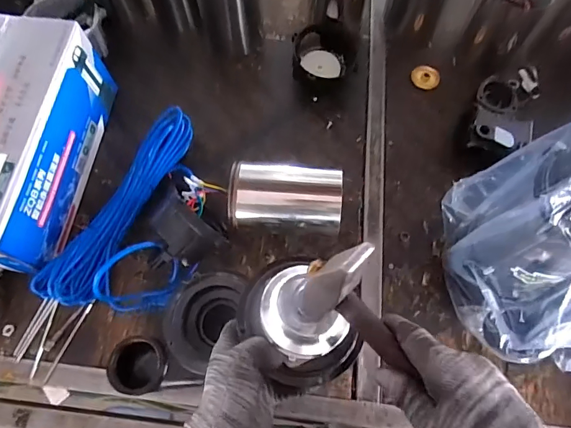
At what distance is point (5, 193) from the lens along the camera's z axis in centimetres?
56.3

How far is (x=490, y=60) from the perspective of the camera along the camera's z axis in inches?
33.07

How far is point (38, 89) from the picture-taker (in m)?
0.625

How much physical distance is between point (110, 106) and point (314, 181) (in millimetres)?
466

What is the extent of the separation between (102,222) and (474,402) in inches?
23.41

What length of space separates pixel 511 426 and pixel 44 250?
2.192ft

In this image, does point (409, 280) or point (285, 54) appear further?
point (285, 54)

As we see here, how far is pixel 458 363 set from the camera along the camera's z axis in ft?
1.013

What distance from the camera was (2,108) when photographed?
0.608 m

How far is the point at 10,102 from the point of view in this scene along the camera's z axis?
0.613m

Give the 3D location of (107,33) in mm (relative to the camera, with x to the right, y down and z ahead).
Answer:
(-397, -403, 898)

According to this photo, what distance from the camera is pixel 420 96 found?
2.744 ft

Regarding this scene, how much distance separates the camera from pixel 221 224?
708 millimetres

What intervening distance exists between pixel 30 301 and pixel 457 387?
0.658 meters

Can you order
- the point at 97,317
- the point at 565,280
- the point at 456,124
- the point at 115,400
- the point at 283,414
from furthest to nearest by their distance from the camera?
the point at 115,400 > the point at 456,124 > the point at 97,317 > the point at 283,414 > the point at 565,280

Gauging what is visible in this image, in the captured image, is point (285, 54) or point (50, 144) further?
point (285, 54)

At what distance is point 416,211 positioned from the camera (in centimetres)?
73.3

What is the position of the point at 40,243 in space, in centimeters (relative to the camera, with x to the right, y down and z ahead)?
(-39.0, 4.7, 64.1)

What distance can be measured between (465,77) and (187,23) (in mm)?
613

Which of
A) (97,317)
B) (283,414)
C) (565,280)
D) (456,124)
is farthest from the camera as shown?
(456,124)

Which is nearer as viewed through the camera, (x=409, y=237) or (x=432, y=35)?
(x=409, y=237)

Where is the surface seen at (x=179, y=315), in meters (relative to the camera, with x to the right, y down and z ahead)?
(-0.153, 0.147, 0.582)

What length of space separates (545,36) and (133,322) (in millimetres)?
983
